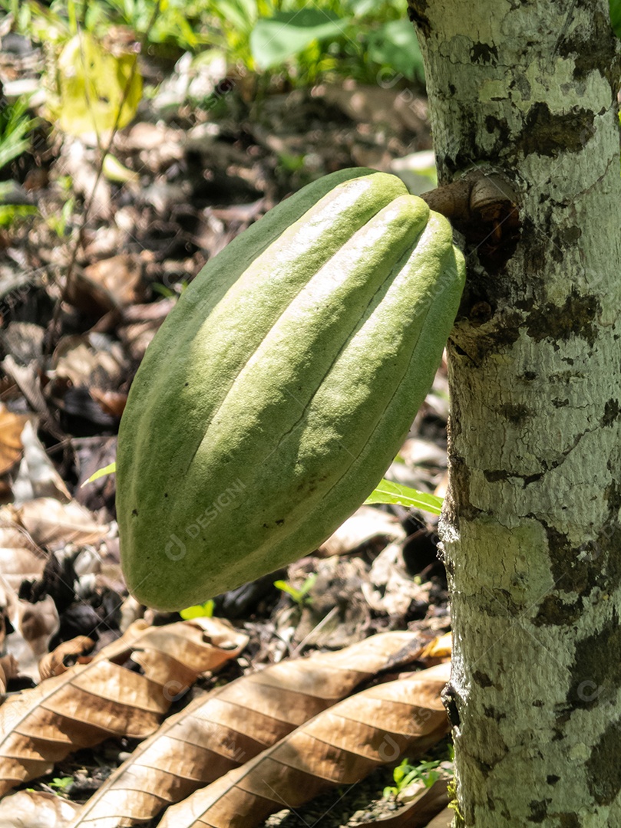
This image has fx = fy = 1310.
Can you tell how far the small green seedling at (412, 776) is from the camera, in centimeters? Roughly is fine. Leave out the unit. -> 64
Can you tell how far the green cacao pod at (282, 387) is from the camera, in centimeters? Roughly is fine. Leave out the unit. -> 45
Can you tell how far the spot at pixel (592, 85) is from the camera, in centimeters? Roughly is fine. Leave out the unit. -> 48
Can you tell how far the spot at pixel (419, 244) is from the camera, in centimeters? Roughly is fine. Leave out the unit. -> 47
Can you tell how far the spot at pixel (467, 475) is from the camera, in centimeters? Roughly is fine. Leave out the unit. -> 52
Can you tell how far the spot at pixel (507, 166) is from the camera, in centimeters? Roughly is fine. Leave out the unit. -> 48
